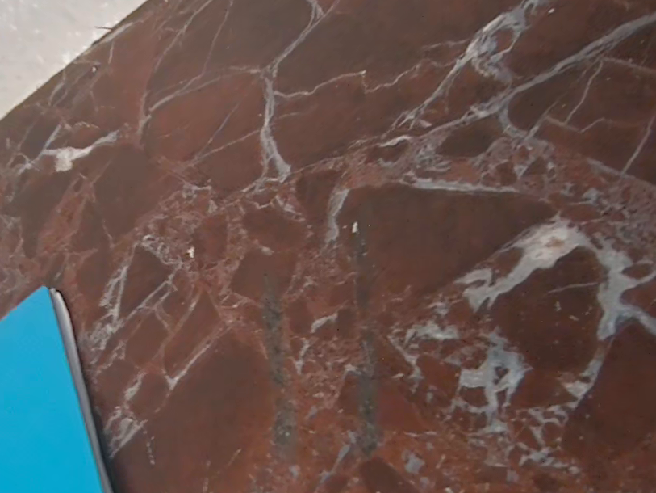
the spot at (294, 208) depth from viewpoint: 30.6 centimeters
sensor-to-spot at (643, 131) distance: 25.5 centimeters
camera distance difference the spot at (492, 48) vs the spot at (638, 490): 9.4 centimeters
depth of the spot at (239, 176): 33.1 centimeters
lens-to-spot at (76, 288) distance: 34.7 centimeters
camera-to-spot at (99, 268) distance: 34.6 centimeters
